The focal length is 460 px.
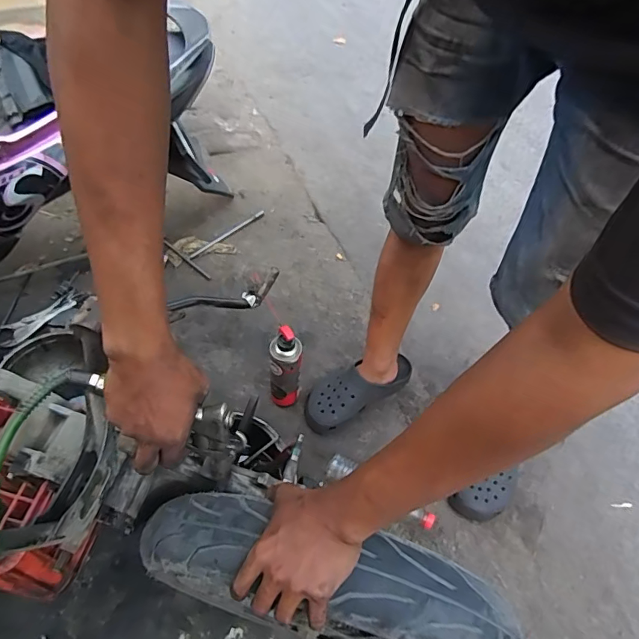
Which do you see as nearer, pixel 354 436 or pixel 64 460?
pixel 64 460

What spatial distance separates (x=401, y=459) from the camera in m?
0.345

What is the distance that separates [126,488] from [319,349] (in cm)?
67.7

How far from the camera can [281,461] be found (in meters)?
0.860

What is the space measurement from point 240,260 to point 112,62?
40.63 inches

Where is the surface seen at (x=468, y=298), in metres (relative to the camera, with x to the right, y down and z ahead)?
(0.396, -0.051, 1.294)

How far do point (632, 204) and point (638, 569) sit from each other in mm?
986

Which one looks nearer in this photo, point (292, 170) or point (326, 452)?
point (326, 452)

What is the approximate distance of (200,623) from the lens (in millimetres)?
759

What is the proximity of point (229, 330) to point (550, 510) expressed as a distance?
823 mm

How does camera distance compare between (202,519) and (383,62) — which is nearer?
(202,519)

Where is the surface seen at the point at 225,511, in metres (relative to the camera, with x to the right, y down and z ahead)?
(-0.100, 0.204, 0.467)

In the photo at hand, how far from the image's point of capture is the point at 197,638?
2.443 feet

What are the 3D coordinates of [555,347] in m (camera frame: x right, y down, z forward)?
(0.126, 0.016, 0.261)

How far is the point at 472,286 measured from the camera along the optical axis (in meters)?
1.320

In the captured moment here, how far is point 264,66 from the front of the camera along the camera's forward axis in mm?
1948

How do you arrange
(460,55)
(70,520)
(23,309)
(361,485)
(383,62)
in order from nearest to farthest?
1. (361,485)
2. (70,520)
3. (460,55)
4. (23,309)
5. (383,62)

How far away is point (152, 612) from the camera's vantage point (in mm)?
759

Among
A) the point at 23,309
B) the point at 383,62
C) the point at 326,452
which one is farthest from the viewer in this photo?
the point at 383,62

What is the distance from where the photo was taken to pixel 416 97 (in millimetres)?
630

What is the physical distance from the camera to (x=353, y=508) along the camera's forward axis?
1.255 ft

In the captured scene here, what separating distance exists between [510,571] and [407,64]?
2.865 feet

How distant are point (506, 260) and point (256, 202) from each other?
97.1cm
